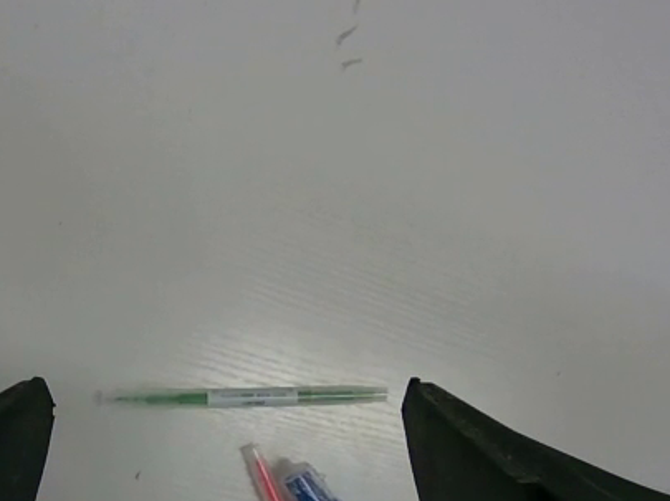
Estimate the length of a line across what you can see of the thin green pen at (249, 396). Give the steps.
Real size ≈ 15.5 cm
Edges: (96, 396), (386, 396)
Size in pixels = 386 − 96 = 290 px
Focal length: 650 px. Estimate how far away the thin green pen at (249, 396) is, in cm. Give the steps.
Distance = focal length × real size ÷ size in pixels = 650 × 15.5 ÷ 290 = 34.7 cm
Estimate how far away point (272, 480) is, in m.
0.338
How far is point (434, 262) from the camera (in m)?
0.375
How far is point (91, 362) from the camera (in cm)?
32.4
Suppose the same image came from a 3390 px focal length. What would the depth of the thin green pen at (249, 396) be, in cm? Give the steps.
Distance = focal length × real size ÷ size in pixels = 3390 × 15.5 ÷ 290 = 181.2 cm
